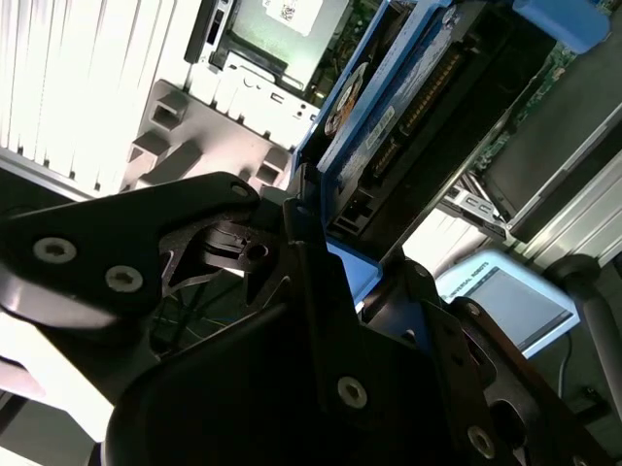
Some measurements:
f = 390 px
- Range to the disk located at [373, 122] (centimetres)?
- ~13.5cm
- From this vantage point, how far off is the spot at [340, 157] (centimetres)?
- ~15.0cm
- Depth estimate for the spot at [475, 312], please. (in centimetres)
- ~12.0cm
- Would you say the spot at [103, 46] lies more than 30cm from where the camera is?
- yep
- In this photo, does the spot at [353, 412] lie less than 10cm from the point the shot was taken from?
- yep
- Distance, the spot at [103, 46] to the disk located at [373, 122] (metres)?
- ~0.485m
